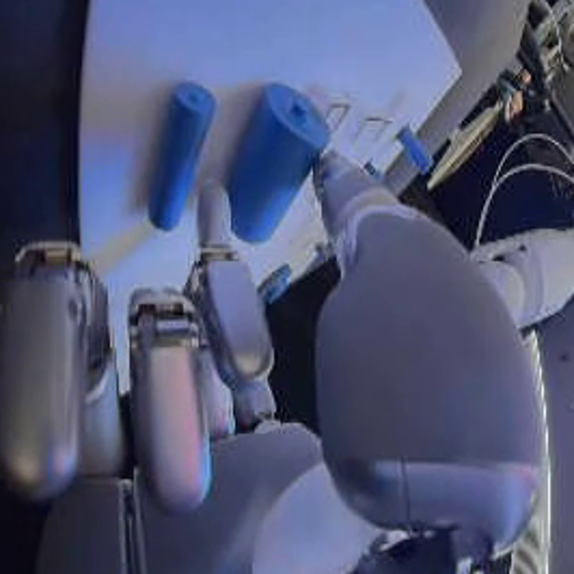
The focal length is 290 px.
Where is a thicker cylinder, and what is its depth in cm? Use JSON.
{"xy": [272, 158], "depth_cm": 12.4}
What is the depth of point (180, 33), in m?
0.075
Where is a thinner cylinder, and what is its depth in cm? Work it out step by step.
Location: (182, 154)
Edge pixels: (158, 226), (197, 85)
Span in the image = sqrt((197 - 158)**2 + (226 - 85)**2) = 146 px
Actual span ~ 4.7 cm
Distance = focal length * actual span / span in the image = 290 * 4.7 / 146 = 9.3 cm
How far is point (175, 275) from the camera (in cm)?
18.9
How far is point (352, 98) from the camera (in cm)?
17.6
